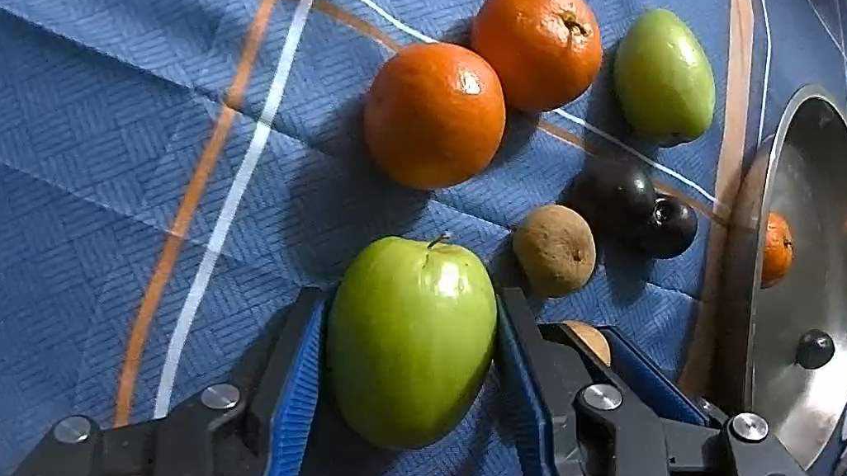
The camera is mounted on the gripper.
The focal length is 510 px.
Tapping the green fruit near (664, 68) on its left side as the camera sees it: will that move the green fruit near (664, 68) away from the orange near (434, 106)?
Yes.
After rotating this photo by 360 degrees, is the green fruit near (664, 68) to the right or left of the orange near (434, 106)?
Right.
